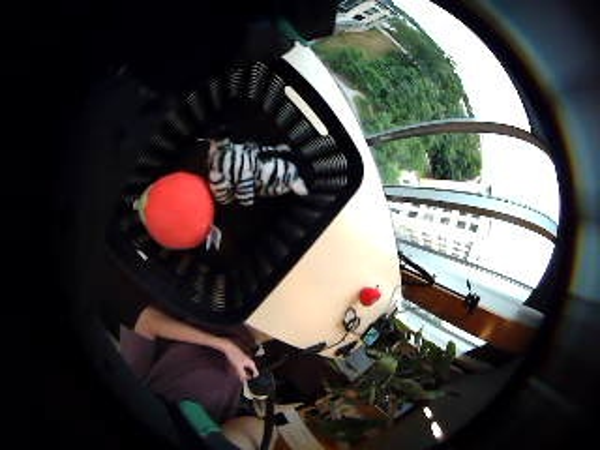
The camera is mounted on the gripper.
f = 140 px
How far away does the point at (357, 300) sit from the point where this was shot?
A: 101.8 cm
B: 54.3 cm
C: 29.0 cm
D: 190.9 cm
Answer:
B: 54.3 cm
